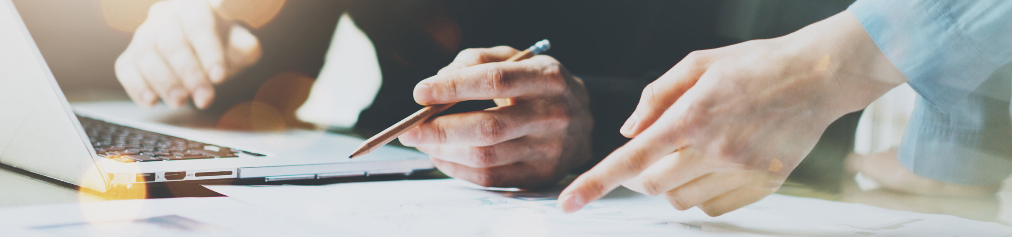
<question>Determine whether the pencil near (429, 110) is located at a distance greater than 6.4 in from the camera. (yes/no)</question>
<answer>Yes</answer>
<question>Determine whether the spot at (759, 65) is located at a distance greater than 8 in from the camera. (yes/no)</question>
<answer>Yes</answer>
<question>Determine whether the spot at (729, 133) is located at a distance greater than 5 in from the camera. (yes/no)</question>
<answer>Yes</answer>
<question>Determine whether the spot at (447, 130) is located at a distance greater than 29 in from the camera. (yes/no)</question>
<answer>No</answer>
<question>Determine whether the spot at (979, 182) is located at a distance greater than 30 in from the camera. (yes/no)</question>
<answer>No</answer>
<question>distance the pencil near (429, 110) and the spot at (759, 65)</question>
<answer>20.6 cm</answer>
